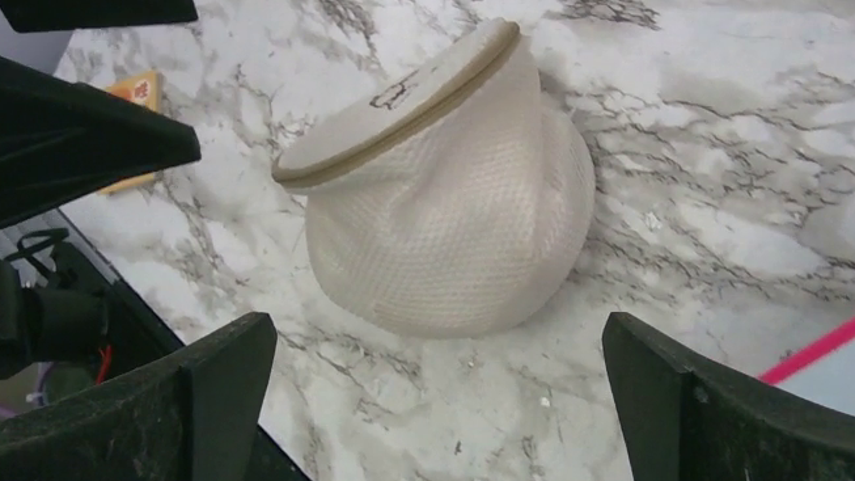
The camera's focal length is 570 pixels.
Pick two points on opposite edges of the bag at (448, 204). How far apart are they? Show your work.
Physical size: about 16.9 cm
Opposite edges: (319, 284), (574, 128)
Size in the image = sqrt((574 - 319)^2 + (284 - 128)^2) = 299 px
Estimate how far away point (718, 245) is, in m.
0.310
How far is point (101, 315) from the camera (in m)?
0.495
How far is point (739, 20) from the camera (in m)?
0.318
